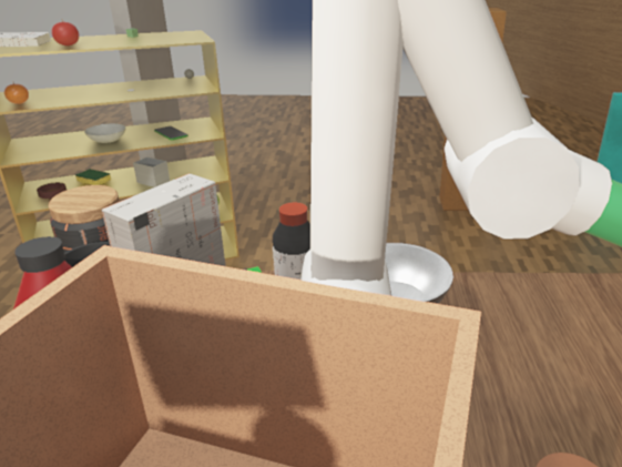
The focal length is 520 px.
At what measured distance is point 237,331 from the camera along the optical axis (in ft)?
1.18

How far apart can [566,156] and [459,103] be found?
0.08m

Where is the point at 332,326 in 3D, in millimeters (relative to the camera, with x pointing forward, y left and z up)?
(329, -14, -58)

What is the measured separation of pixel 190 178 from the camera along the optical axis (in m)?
0.49

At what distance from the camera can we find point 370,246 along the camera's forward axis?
38.3 centimetres

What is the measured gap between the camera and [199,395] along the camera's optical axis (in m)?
0.41

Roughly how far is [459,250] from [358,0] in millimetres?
2151

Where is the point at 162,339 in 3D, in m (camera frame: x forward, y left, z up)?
(0.392, 0.106, -0.076)

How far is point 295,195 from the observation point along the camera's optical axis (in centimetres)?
289.9

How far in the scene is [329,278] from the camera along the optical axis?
0.40 meters

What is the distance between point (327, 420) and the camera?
0.37 meters

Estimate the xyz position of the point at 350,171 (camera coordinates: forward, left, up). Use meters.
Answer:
(0.350, -0.027, 0.042)

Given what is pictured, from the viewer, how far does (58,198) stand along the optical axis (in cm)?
57.4

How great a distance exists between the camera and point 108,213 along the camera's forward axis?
439 millimetres
